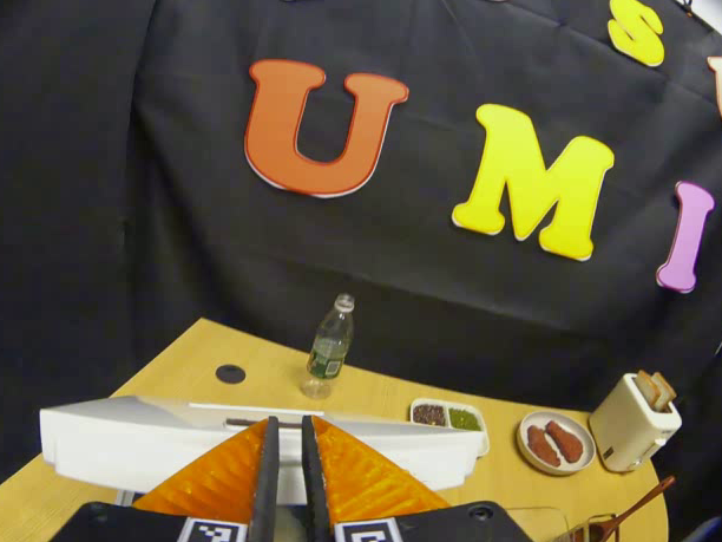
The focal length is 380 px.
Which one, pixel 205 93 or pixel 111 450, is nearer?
pixel 111 450

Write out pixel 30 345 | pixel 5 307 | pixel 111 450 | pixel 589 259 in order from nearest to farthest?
pixel 111 450 < pixel 5 307 < pixel 30 345 < pixel 589 259

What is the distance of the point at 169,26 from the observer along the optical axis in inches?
22.95

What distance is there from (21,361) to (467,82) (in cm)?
114.3

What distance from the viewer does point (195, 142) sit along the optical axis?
27.18 inches

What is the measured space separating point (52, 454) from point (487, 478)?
1.882 feet

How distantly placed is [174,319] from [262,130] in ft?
1.788

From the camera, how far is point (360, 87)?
66.0 centimetres

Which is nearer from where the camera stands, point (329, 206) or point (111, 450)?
point (111, 450)

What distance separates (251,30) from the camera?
24.37 inches

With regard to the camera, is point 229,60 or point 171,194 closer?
point 229,60

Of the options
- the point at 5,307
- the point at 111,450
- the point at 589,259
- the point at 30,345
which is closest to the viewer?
the point at 111,450

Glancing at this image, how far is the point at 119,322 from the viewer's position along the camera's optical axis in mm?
794

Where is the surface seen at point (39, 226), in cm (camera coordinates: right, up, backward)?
(-60.5, 9.4, -51.9)

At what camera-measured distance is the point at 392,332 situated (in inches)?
31.24

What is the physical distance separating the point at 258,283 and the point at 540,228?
24.07 inches

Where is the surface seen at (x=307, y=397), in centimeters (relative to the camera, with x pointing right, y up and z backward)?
(-8.2, -23.6, -58.2)

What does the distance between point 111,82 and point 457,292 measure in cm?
87.6

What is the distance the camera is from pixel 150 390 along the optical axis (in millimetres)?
474

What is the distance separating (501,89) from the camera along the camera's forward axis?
0.646 meters

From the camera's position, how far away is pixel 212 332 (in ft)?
2.180

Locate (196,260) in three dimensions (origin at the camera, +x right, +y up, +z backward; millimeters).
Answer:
(-362, 25, -774)

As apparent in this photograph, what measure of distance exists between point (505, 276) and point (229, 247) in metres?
0.585
